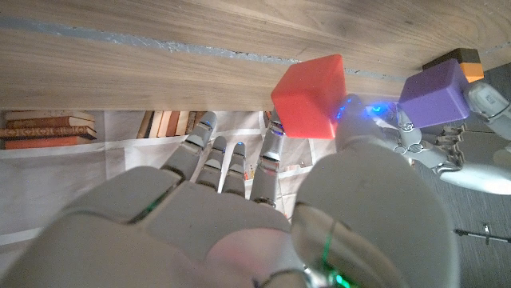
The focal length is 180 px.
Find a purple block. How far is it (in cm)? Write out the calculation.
Pixel: (432, 100)
Edges: (424, 71), (446, 122)
Size in the image = sqrt((446 - 424)^2 + (122 - 71)^2) = 56 px
Actual size ≈ 5.3 cm
Depth = focal length * actual size / size in the image = 180 * 5.3 / 56 = 17.0 cm
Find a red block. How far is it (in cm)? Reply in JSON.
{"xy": [309, 91], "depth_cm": 11.1}
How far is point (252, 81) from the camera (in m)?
0.388
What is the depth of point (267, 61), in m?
0.321
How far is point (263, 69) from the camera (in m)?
0.345
